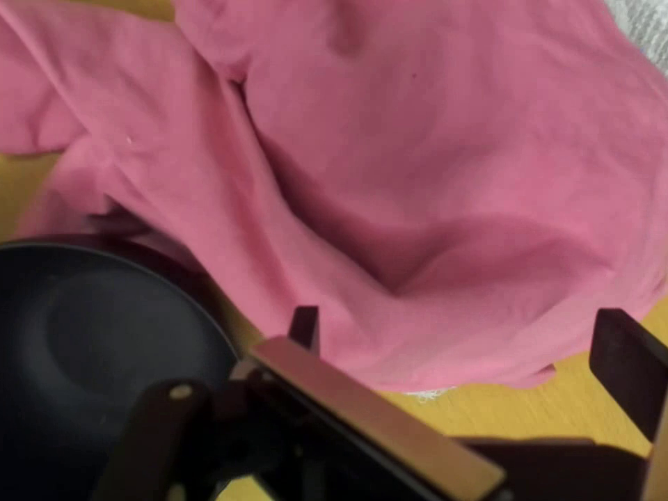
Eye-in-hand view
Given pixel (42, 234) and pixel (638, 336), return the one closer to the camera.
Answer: pixel (638, 336)
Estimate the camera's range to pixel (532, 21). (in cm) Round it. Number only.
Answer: 22
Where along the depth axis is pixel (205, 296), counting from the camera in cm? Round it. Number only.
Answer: 27
